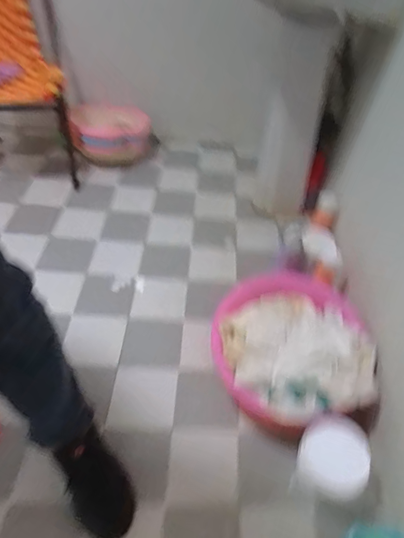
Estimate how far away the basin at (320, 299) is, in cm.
95.0
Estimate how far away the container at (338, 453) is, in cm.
80.0
